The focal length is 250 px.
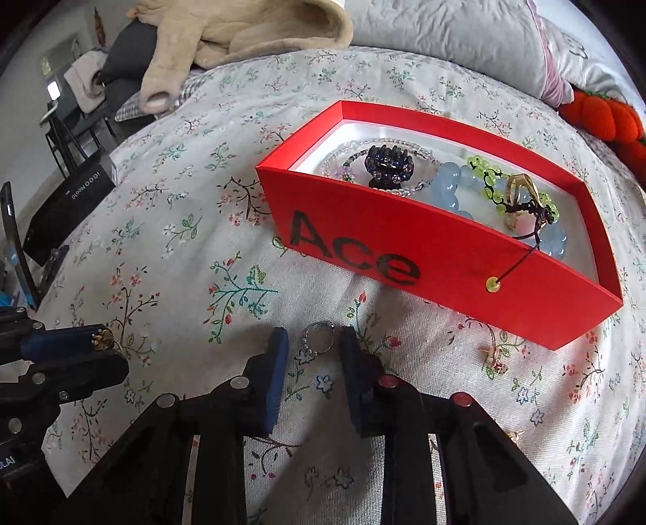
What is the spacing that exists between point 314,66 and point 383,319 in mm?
456

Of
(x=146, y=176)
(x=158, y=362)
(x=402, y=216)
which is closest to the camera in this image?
(x=402, y=216)

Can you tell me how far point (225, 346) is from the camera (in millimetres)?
118

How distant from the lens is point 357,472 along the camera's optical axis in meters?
0.073

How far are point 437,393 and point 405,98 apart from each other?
375mm

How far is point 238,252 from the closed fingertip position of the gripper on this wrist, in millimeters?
72

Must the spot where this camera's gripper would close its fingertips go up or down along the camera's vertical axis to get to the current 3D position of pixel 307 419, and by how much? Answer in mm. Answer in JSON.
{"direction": "down", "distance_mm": 30}

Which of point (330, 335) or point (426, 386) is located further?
point (330, 335)

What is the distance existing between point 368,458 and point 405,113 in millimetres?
185

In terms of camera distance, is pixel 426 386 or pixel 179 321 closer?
pixel 426 386

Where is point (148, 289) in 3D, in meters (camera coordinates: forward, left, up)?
(0.140, 0.113, -0.011)

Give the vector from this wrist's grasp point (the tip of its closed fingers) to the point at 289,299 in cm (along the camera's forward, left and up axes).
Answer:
(0.1, 1.5, 2.3)

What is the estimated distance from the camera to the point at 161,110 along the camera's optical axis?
1.784 ft

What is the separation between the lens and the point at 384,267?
0.377ft

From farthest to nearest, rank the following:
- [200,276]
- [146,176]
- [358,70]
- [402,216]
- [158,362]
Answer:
[358,70], [146,176], [200,276], [158,362], [402,216]

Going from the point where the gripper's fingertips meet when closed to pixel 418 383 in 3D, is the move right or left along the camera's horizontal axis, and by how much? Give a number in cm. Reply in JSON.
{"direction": "right", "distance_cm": 4.3}

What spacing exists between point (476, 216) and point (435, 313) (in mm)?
51

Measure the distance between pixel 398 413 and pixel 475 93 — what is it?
0.431m

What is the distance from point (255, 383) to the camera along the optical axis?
78 millimetres

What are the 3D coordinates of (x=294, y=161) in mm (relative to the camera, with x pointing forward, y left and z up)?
(120, 11, 58)

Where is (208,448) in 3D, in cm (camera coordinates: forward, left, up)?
(4.8, 2.8, -4.6)

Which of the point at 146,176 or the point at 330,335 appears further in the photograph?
the point at 146,176

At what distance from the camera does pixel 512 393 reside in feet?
0.271

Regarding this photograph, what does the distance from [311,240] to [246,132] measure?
18.9 centimetres

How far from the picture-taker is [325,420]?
0.096m

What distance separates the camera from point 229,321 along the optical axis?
0.410 feet

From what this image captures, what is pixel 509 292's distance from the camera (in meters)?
0.080
